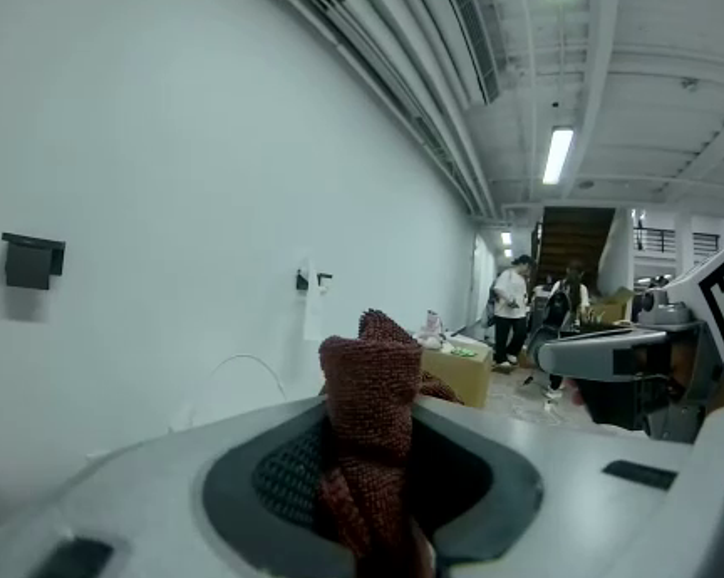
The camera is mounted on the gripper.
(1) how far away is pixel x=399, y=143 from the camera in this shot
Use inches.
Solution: It's 78.7 in away.
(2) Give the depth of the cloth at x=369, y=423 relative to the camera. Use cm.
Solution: 7.1 cm.
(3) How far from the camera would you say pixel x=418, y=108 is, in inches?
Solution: 72.3 in, roughly.
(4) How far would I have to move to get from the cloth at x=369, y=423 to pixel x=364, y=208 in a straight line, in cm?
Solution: Somewhere around 172.5 cm.
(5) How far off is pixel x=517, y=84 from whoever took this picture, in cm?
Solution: I'd estimate 156.8 cm.
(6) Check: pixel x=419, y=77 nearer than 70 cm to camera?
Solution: no
